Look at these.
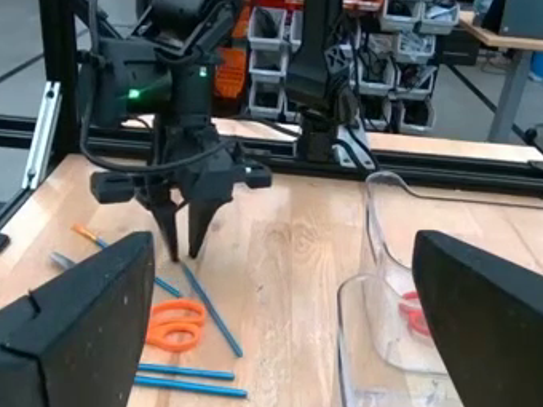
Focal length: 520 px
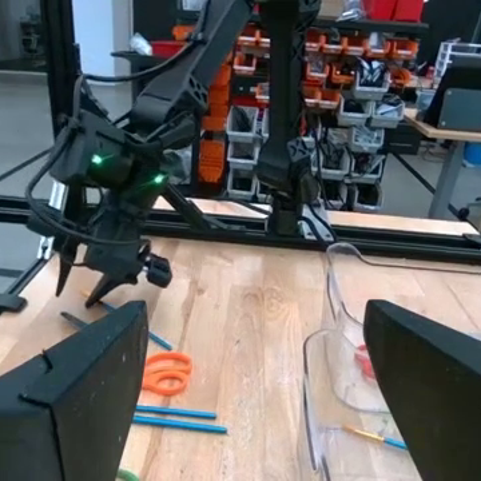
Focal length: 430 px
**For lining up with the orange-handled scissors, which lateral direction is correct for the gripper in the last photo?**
left

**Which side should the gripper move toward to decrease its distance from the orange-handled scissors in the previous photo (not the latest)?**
left

